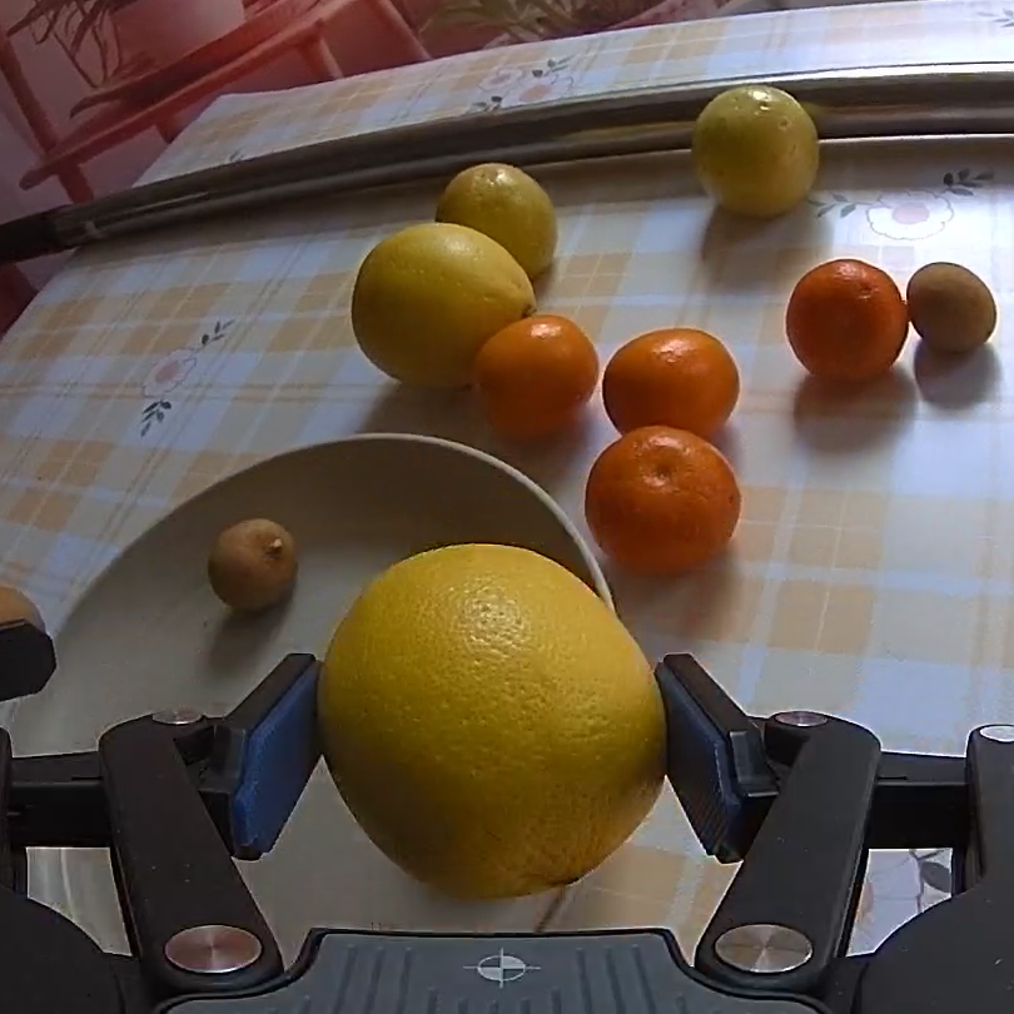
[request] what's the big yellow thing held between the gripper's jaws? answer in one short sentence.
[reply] it's a large yellow citrus fruit.
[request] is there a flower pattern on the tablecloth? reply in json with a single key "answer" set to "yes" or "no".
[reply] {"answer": "yes"}
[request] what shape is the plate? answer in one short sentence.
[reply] the plate is round.
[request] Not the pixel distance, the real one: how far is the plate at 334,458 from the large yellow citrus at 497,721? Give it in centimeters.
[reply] 19
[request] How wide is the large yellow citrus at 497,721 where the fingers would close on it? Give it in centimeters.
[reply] 4
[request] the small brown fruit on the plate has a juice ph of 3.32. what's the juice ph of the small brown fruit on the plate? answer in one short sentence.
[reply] its juice ph is 3.32.
